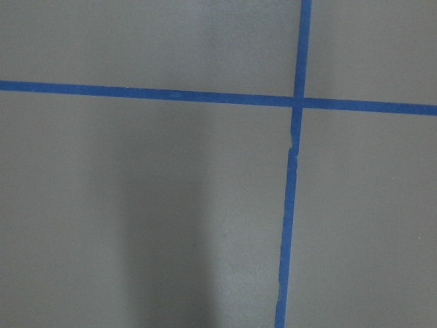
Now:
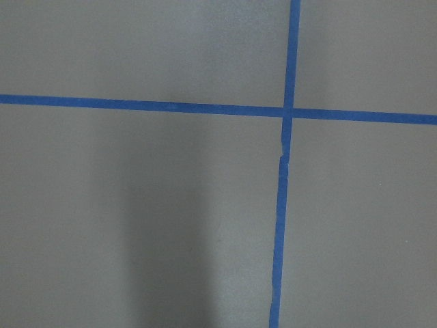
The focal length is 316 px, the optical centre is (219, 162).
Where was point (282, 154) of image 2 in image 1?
[291, 146]
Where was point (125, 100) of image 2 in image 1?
[126, 87]
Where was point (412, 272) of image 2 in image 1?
[422, 269]
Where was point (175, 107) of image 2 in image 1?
[179, 95]
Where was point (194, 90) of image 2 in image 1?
[199, 77]
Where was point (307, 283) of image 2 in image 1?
[315, 279]
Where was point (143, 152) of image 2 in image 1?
[145, 142]
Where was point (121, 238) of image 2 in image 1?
[121, 233]
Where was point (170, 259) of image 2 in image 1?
[173, 254]
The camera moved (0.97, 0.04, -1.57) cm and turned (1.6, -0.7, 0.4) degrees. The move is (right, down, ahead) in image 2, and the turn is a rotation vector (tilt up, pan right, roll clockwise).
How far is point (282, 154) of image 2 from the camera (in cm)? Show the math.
Match in image 1: (291, 146)
Lens distortion: small
With the camera's turn undone = (291, 146) rotated by (-1.6, 0.7, -0.4) degrees = (295, 154)
Disparity in x = 295 - 282 = 13 px
Pixels from centre = 295 - 219 = 76 px
Depth = (focal length × move right - pixels from centre × move ahead) / disparity = (316 × 0.97 - 76 × (-1.57)) / 13 = (306.52 - (-119.32)) / 13 = 425.84 / 13 = 32.8 cm
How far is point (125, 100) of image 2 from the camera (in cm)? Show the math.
Match in image 1: (126, 87)
Lens distortion: small
With the camera's turn undone = (126, 87) rotated by (-1.6, 0.7, -0.4) degrees = (130, 97)
Disparity in x = 130 - 125 = 5 px, too small to triangulate
Depth ≈ 33.6 cm
